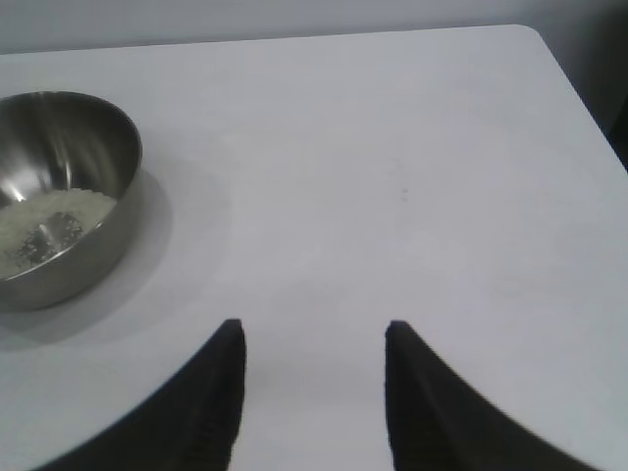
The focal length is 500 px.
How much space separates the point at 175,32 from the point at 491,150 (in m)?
0.45

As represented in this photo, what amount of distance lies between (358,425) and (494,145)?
297mm

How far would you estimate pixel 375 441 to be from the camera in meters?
0.32

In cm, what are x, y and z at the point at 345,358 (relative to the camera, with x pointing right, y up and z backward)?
(2.0, -9.4, -35.2)

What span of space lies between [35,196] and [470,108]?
433 millimetres

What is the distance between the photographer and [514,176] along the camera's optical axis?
17.95 inches

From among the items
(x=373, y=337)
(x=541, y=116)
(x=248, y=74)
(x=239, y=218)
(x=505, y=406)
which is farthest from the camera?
(x=248, y=74)

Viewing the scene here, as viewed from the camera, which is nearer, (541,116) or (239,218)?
(239,218)

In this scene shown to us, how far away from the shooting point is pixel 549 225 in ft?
1.36

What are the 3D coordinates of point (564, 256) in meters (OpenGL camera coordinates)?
(0.192, -0.025, -0.394)

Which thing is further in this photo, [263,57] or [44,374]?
[263,57]

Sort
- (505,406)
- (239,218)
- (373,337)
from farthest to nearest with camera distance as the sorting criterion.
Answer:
(239,218) → (373,337) → (505,406)

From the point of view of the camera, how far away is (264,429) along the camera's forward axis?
325 millimetres

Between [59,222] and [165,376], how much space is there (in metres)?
0.20

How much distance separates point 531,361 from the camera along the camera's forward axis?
13.42 inches

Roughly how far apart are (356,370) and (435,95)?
0.33 m

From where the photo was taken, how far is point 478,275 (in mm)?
389

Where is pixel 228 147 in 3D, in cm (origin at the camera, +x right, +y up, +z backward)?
(-9.1, 7.9, -51.4)

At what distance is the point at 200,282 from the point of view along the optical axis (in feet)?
1.33

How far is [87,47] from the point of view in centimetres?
69.5

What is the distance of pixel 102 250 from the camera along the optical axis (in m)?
0.37

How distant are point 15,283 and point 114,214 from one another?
7.3 centimetres

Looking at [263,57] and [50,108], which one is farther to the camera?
[263,57]
